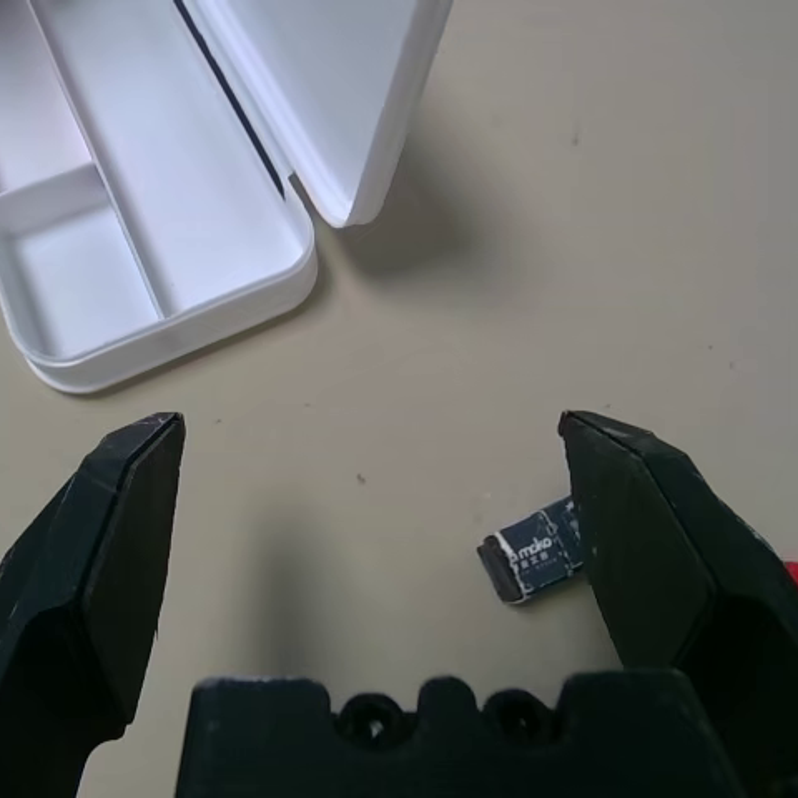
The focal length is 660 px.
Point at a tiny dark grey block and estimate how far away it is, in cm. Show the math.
Position in the image: (541, 566)
Edge pixels: (521, 520), (554, 584)
Apparent span = √((554 - 521)² + (584 - 520)²) = 72 px
Physical span ≈ 1.5 cm
Depth = focal length · physical span / apparent span = 660 · 1.5 / 72 = 13.8 cm
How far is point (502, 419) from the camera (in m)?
0.17
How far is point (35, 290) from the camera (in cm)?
19.2
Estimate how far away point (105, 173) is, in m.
0.21
